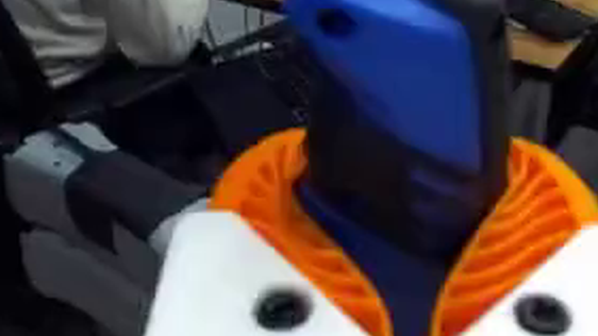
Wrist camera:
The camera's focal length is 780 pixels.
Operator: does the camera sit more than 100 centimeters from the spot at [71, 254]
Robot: nope
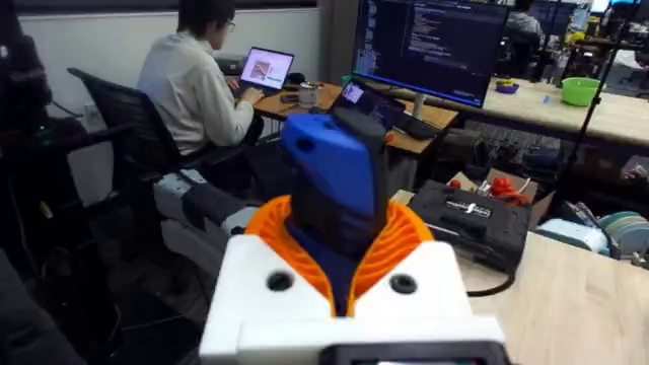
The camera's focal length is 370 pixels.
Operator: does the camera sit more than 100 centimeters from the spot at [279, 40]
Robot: yep
